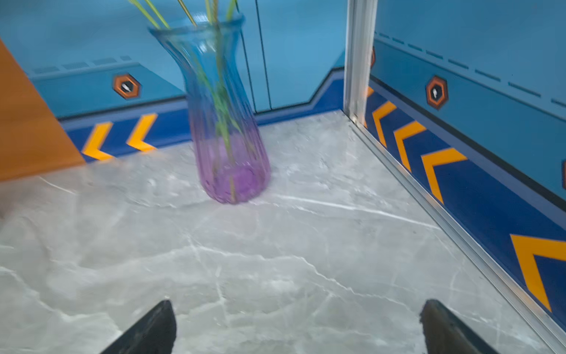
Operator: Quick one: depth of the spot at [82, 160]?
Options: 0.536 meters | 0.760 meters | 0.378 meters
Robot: 0.536 meters
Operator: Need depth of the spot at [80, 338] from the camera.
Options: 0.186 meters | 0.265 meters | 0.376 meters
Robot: 0.265 meters
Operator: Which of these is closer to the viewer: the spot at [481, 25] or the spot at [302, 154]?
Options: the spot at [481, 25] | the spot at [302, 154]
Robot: the spot at [481, 25]
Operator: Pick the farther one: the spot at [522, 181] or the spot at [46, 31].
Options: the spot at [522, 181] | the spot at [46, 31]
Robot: the spot at [46, 31]
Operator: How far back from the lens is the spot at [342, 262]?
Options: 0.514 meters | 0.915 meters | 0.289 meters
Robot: 0.289 meters
